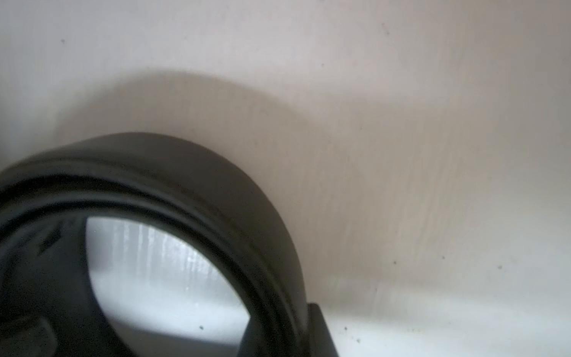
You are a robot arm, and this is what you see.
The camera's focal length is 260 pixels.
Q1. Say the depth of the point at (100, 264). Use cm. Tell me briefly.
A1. Somewhere near 10.5 centimetres.

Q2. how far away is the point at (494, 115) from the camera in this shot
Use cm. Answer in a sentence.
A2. It's 9.2 centimetres away.

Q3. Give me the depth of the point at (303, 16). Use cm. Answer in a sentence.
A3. It's about 8.4 centimetres away.

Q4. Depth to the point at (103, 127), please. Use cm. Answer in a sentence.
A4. It's about 9.0 centimetres away.

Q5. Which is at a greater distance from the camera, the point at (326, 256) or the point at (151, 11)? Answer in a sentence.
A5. The point at (326, 256) is the more distant one.

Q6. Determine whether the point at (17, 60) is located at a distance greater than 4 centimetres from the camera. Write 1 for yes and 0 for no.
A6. 1

